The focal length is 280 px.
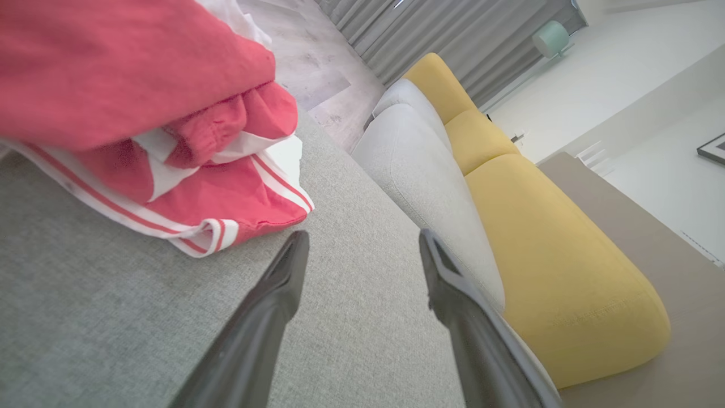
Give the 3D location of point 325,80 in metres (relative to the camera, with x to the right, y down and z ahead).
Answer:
(-0.240, -0.877, 1.769)

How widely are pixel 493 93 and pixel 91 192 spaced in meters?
3.863

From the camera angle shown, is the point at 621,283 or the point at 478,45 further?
the point at 478,45

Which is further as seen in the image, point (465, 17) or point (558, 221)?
point (465, 17)

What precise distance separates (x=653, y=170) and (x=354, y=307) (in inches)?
79.97

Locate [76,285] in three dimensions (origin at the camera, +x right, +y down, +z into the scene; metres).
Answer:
(-0.120, 0.029, 0.110)

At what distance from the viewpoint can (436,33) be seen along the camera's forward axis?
9.974ft

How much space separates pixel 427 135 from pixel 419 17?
2568 mm

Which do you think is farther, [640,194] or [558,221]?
[640,194]

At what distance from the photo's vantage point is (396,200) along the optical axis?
63.0 centimetres

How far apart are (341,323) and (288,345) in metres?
0.048

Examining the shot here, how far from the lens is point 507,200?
3.982ft

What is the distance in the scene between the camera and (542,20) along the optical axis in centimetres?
283.8

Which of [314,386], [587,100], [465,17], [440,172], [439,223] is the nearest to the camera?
[314,386]

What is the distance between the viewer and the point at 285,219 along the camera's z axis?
18.9 cm

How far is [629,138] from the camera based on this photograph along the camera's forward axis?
1.597m

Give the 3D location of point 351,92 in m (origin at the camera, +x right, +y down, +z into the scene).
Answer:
(-0.085, -0.941, 2.084)

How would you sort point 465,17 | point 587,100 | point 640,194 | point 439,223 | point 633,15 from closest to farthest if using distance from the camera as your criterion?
1. point 439,223
2. point 640,194
3. point 587,100
4. point 633,15
5. point 465,17

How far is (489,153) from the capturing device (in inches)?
64.88

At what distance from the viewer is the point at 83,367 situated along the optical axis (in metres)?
0.100

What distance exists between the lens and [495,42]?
2.999 meters

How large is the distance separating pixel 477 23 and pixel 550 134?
6.111 ft

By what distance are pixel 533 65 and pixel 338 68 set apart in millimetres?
2371
